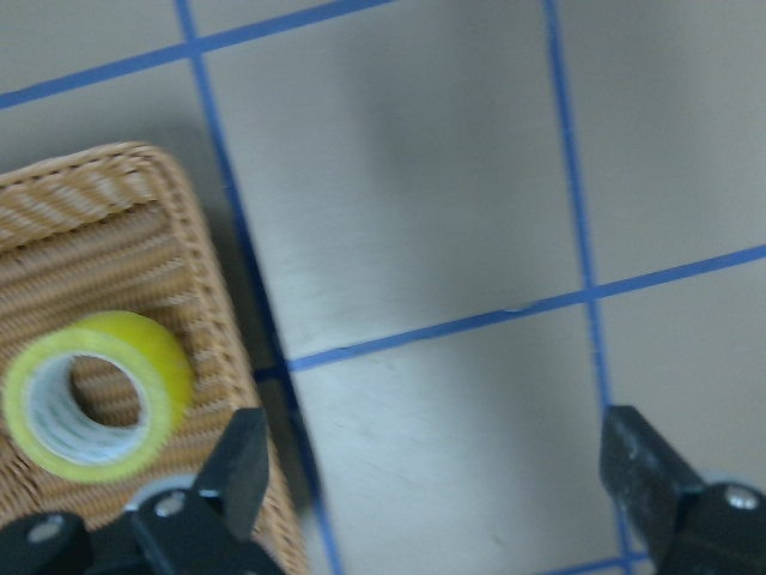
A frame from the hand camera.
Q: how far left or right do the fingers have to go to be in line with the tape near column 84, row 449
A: 232 millimeters left
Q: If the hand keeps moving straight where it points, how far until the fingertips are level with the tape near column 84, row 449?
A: 206 millimeters
